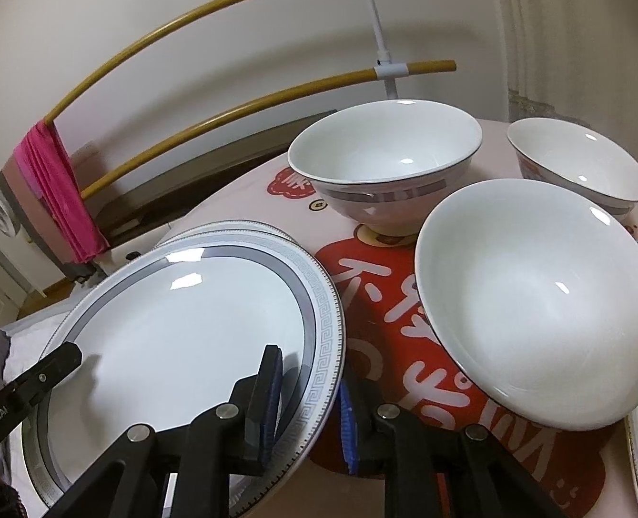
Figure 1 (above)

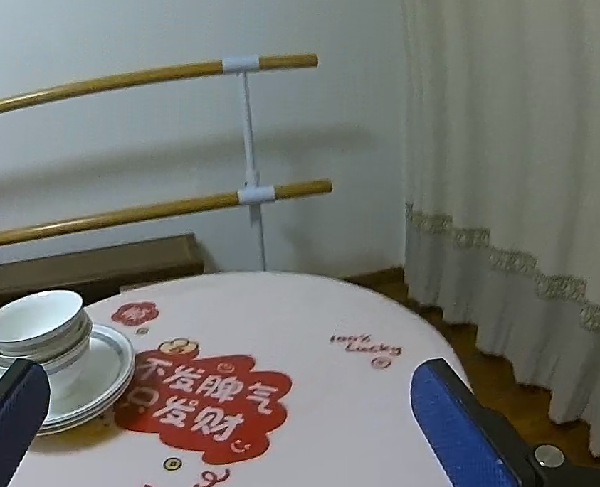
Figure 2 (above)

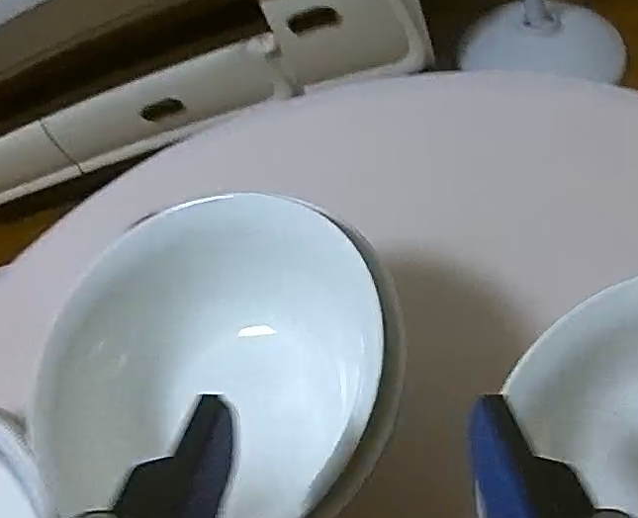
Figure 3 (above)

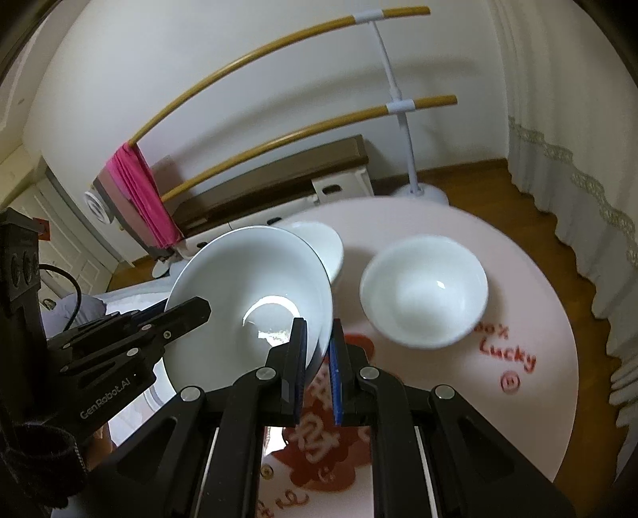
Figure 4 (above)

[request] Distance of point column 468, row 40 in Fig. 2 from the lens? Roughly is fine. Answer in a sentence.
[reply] It's about 1372 mm away.
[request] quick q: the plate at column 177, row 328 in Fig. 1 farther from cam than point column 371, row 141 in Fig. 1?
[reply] No.
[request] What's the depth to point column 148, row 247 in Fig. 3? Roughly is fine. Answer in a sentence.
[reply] The camera is 218 mm from point column 148, row 247 in Fig. 3.
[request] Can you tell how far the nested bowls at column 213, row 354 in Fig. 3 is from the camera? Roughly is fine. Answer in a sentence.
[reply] That's 220 mm.
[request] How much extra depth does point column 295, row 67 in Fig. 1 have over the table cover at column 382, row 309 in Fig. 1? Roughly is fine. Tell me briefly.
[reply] Around 959 mm deeper.
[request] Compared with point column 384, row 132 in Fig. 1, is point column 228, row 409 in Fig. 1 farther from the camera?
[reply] No.
